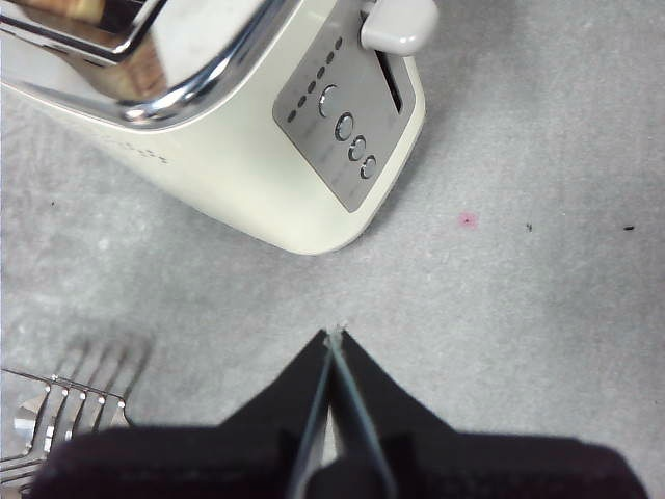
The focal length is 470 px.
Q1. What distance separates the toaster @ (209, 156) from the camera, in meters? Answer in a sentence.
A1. From the viewpoint of this photo, the toaster @ (209, 156) is 0.193m away.

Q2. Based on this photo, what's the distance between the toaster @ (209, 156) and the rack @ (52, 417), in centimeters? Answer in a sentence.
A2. The vector from the toaster @ (209, 156) to the rack @ (52, 417) has a length of 29.8cm.

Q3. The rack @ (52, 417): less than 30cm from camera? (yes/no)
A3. no

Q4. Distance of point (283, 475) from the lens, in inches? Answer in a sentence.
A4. The estimated depth of point (283, 475) from the camera is 2.3in.

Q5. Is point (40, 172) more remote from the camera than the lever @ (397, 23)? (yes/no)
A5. yes

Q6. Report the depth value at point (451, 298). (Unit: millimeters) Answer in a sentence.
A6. In camera coordinates, point (451, 298) has a depth of 292mm.

